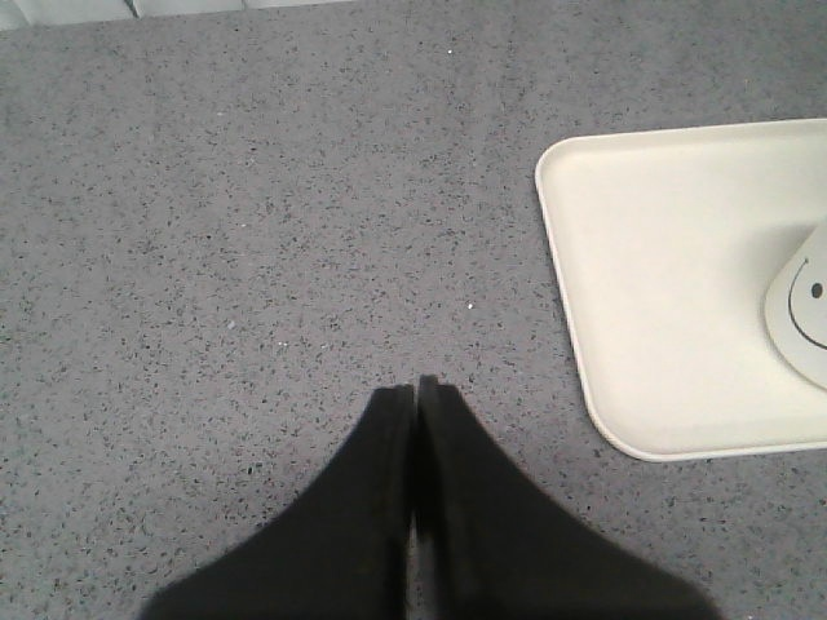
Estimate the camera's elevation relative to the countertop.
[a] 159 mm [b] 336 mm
b

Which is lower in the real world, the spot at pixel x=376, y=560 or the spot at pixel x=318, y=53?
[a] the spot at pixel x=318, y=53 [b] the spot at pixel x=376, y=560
a

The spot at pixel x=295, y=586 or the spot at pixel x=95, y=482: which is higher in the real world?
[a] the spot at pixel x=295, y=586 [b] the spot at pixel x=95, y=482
a

